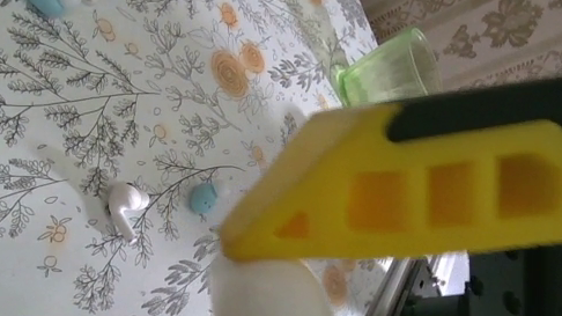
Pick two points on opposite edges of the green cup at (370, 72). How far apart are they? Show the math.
Actual size: about 11.3 cm
Opposite edges: (333, 81), (435, 57)
Apparent size = sqrt((435 - 333)^2 + (81 - 57)^2) = 105 px
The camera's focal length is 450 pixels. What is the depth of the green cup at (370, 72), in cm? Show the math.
Distance = focal length * actual size / apparent size = 450 * 11.3 / 105 = 48.4 cm
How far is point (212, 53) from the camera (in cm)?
34.4
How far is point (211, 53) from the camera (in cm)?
34.3
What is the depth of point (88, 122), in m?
0.248
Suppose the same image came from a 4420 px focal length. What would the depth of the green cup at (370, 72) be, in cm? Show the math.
Distance = focal length * actual size / apparent size = 4420 * 11.3 / 105 = 475.7 cm
